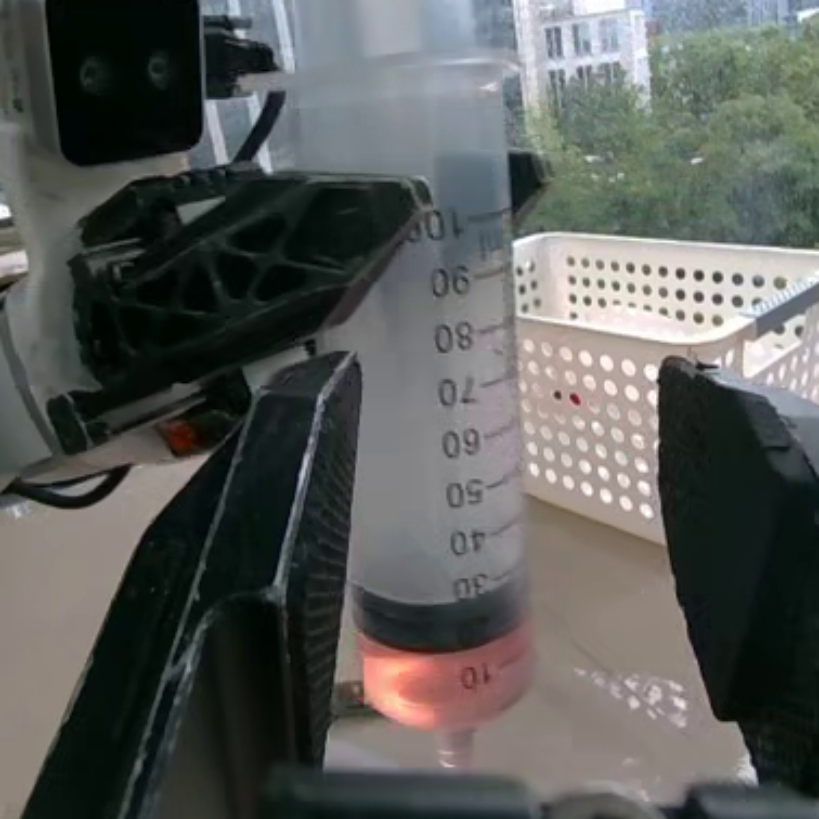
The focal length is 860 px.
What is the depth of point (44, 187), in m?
0.19
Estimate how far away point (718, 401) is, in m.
0.08
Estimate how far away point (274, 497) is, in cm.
6.8
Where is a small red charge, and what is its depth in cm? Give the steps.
Position in the image: (440, 670)
Endpoints: (365, 686), (529, 671)
Apparent span = √((529 - 365)² + (686 - 671)²) = 165 px
True span ≈ 3.8 cm
Distance = focal length · true span / apparent span = 860 · 3.8 / 165 = 19.8 cm
